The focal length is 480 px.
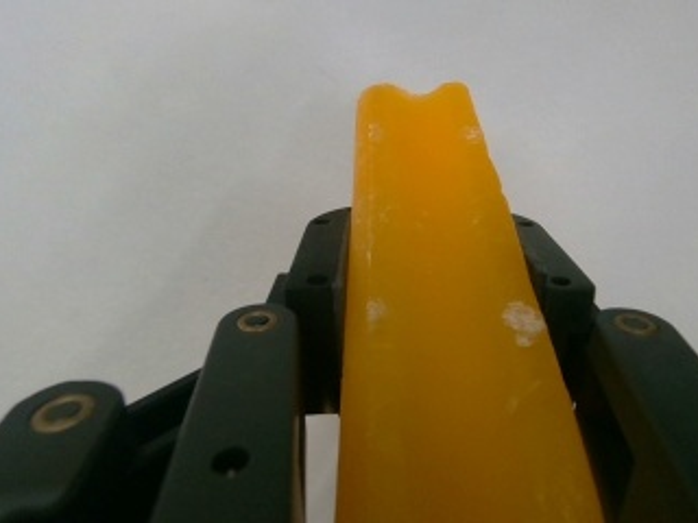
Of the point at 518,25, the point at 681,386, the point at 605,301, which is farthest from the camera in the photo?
the point at 518,25

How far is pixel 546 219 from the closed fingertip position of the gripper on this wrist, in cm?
9.4

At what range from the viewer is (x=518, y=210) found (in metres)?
0.18

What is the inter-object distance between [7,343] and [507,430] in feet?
0.60

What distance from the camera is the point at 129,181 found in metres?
0.19

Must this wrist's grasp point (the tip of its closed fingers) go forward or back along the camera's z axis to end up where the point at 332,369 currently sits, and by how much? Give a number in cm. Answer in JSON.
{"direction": "back", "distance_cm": 2.2}

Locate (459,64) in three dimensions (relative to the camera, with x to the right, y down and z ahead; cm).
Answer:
(4.5, -8.1, 19.1)

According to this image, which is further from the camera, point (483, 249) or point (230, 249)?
point (230, 249)

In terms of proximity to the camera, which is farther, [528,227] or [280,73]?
[280,73]

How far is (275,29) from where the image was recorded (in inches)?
7.85

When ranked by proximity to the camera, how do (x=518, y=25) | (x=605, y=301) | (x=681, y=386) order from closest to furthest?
(x=681, y=386)
(x=605, y=301)
(x=518, y=25)

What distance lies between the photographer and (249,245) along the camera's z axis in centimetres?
18.1

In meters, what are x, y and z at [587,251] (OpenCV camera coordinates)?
(0.091, -0.004, 0.173)

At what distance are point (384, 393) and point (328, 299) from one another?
0.78 inches

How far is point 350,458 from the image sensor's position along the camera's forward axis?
66 mm

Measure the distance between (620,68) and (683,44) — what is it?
0.100ft

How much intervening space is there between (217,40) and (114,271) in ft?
0.34

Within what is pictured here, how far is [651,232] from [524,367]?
13.8 cm

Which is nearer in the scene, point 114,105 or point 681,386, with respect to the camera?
point 681,386

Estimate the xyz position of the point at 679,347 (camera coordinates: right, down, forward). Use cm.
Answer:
(4.8, 1.3, 6.5)

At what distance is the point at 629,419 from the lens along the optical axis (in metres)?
0.06

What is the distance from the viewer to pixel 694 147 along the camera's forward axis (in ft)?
0.59

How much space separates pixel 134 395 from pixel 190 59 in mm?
133

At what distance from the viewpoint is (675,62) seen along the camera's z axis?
18.6cm

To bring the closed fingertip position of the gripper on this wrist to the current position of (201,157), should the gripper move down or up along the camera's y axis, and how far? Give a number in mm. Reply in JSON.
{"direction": "up", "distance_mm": 36}

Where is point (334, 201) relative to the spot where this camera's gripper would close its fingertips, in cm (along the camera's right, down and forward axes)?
(-1.9, -1.8, 7.5)

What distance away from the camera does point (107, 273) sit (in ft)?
0.60
